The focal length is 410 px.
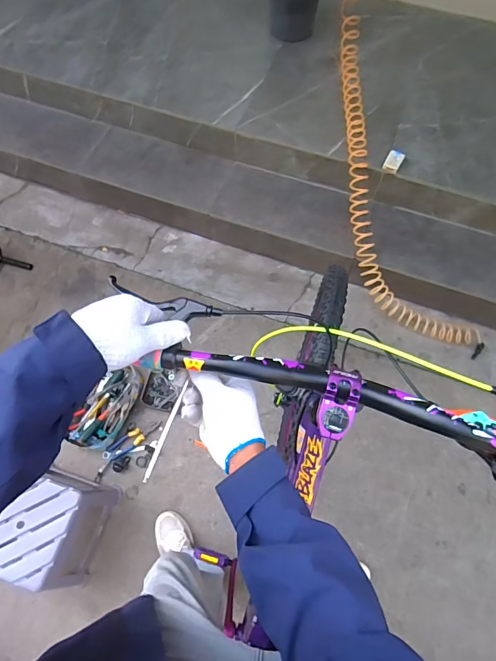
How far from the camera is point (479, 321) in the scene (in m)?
1.544

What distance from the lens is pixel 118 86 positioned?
1.625 metres

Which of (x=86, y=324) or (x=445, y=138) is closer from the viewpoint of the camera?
(x=86, y=324)

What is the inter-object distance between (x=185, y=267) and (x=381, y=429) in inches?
37.43

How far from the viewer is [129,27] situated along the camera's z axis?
5.701ft

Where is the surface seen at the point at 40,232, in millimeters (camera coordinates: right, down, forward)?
(-853, -401, 1681)

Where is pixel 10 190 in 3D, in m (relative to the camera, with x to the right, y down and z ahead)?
(-1.022, -0.603, 1.762)

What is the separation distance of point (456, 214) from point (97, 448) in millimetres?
1527

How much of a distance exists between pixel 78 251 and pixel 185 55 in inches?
36.89

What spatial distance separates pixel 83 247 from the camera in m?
1.668

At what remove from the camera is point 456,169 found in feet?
4.886

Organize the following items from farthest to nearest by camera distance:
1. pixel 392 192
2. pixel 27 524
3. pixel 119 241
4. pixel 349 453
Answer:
pixel 119 241, pixel 392 192, pixel 349 453, pixel 27 524

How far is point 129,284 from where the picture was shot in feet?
5.302

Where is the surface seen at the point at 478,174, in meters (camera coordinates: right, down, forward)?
(0.832, -0.563, 1.478)

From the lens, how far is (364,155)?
143.6 cm

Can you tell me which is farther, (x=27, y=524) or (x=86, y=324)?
(x=27, y=524)

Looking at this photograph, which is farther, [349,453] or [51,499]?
[349,453]

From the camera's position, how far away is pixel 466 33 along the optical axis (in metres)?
1.646

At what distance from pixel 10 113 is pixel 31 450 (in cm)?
185.3

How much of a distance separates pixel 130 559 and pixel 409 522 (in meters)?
0.850

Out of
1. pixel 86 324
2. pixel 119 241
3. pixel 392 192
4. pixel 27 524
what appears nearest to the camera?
pixel 86 324

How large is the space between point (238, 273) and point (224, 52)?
96.7cm

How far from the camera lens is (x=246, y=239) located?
1628 mm
